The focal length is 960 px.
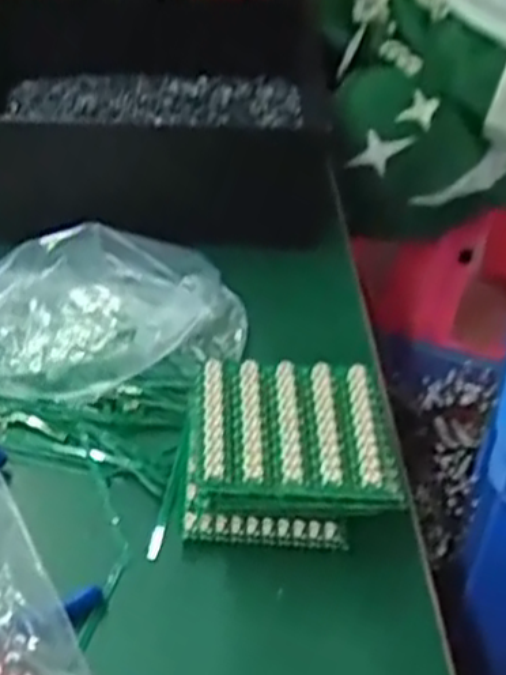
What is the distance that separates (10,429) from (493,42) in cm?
100.8

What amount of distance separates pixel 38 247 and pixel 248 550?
0.208 m

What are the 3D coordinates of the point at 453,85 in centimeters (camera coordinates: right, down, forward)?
(21.9, -27.5, 113.7)

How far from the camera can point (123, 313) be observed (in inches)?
21.26

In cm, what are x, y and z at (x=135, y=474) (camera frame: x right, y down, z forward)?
(-6.0, 7.0, 48.9)

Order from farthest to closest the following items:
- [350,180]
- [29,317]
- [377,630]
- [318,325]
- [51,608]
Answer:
[350,180] → [318,325] → [29,317] → [377,630] → [51,608]

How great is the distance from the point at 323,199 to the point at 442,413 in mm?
487

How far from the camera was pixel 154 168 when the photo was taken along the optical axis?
614 millimetres

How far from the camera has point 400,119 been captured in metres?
1.216

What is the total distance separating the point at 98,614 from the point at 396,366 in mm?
733

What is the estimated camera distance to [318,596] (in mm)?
449

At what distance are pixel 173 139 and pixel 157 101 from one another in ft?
0.416

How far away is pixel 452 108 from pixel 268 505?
2.561 ft

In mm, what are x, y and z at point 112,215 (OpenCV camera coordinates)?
(-94, -80, 643)

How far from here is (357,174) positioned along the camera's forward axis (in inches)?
47.40

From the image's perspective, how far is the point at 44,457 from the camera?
49.6cm

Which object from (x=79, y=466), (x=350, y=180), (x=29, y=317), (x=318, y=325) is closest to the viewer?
(x=79, y=466)

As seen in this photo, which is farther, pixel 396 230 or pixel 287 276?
pixel 396 230

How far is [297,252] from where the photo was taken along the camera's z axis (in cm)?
65.6

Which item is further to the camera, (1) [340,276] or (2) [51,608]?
(1) [340,276]

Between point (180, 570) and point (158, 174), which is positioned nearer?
point (180, 570)

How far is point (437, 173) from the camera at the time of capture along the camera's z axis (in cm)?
119.1

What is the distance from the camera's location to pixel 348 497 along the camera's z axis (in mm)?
444
